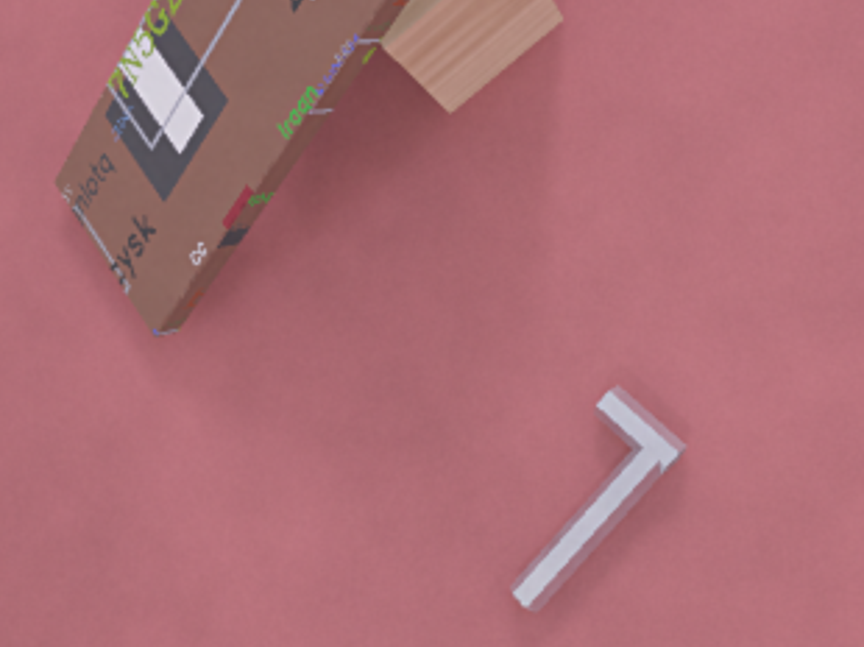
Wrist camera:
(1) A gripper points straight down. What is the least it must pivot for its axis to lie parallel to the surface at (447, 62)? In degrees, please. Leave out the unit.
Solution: 0
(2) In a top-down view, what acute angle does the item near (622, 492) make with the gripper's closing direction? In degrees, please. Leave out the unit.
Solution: 47
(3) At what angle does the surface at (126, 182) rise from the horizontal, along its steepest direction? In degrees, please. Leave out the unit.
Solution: 29
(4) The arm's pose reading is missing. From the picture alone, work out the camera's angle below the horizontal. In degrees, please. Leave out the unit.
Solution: 71
